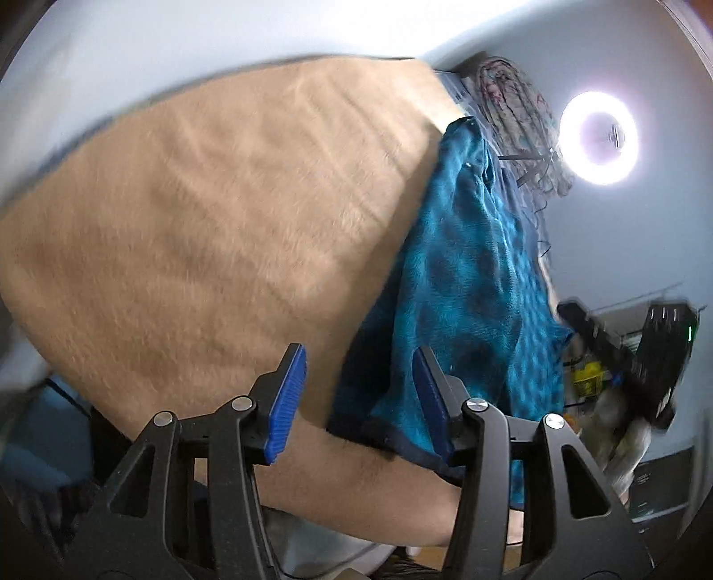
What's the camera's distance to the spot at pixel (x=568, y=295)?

2048 mm

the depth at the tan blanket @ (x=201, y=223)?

129 mm

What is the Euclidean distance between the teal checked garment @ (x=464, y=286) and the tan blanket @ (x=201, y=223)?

209 mm

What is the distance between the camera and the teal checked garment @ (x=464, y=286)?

232 mm

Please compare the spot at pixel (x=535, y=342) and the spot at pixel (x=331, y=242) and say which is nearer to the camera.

the spot at pixel (x=331, y=242)

